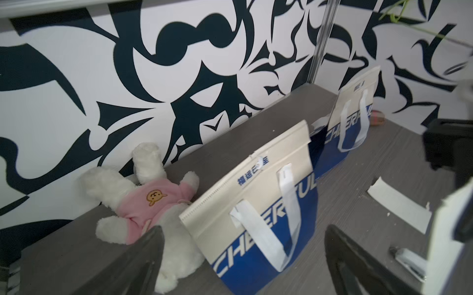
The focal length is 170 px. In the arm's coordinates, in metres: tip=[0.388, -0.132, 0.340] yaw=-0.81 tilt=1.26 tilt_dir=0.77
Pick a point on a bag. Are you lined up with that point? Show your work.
Bag: pixel (255, 193)
Where the gripper would land if lowered straight down: (246, 289)
Gap right in the picture: about 0.016 m
Gap up in the picture: about 0.078 m
Picture right, in the arm's axes = (cos(yaw), sin(yaw)) = (cos(-0.81), sin(-0.81)) = (0.689, -0.724)
Picture up, in the arm's axes = (-sin(yaw), cos(yaw)) = (0.724, 0.689)
Move = gap right * picture right + gap up * picture up = 0.016 * (0.689, -0.724) + 0.078 * (0.724, 0.689) = (0.067, 0.042) m
Goal = tip + move = (0.388, -0.132) + (0.067, 0.042) = (0.455, -0.090) m
Length of the move = sqrt(0.067^2 + 0.042^2) = 0.079 m
Lined up (within 0.02 m)? 0.079 >= 0.02, so no
